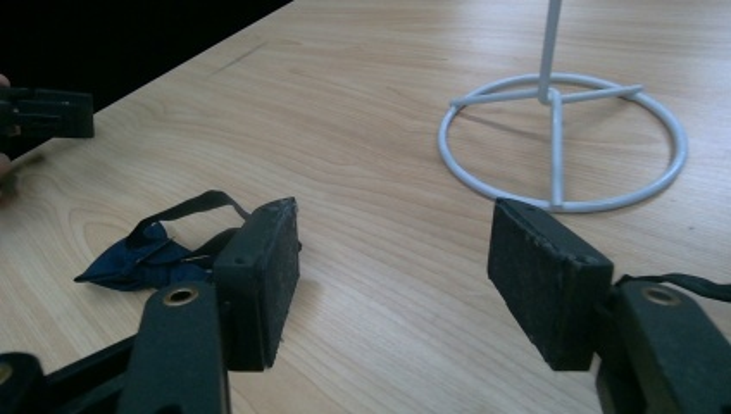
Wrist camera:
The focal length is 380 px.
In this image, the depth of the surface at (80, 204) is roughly 10.9 inches.
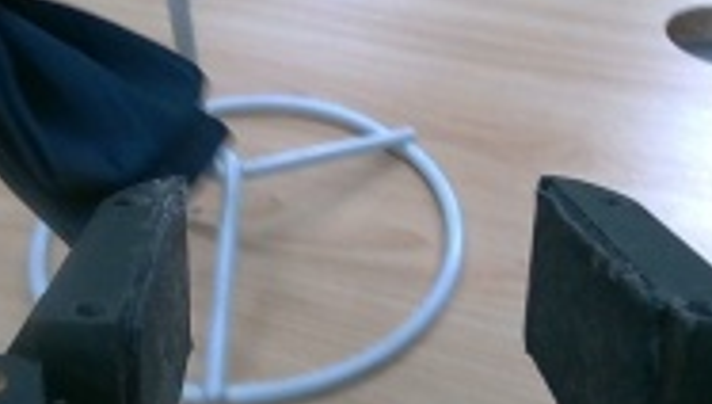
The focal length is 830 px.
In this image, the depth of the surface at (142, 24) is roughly 14.4 inches.
